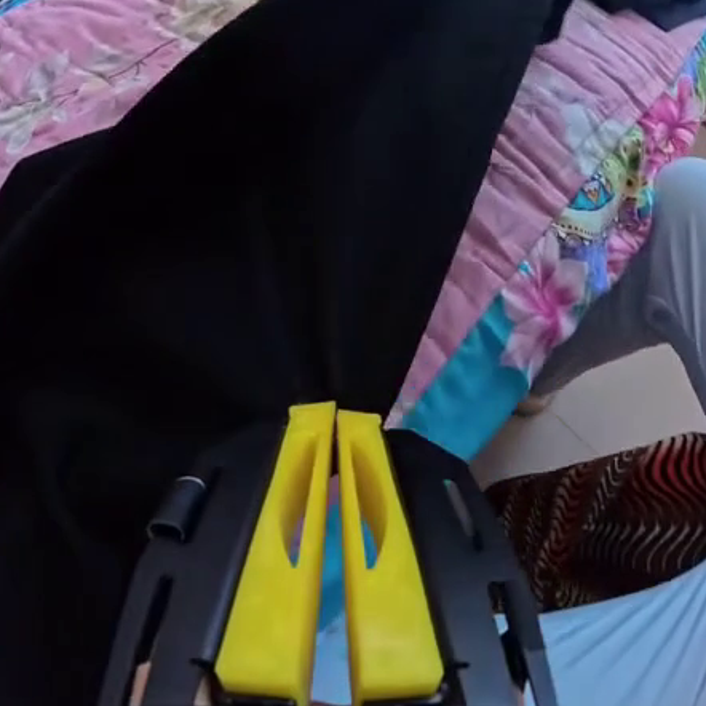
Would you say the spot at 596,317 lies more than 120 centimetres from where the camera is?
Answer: no
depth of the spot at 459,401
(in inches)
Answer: Approximately 14.8 inches.
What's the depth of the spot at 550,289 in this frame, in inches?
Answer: Roughly 16.4 inches from the viewpoint.
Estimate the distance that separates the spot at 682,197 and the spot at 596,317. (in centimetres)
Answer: Straight line: 22.0 centimetres.
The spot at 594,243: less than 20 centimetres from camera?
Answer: no
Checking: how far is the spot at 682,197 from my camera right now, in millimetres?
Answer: Roughly 456 millimetres.
